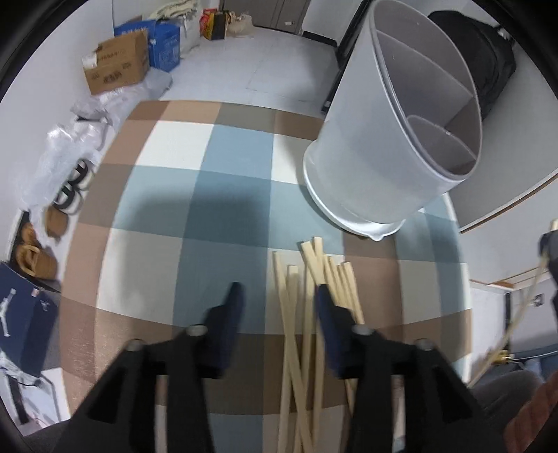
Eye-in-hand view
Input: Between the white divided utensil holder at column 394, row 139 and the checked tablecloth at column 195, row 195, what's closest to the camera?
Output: Looks like the white divided utensil holder.
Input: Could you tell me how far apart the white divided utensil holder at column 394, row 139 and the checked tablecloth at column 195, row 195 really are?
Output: That's roughly 141 mm.
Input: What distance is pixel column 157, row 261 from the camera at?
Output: Looks like 132 mm.
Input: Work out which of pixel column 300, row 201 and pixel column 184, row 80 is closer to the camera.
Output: I'd say pixel column 300, row 201.
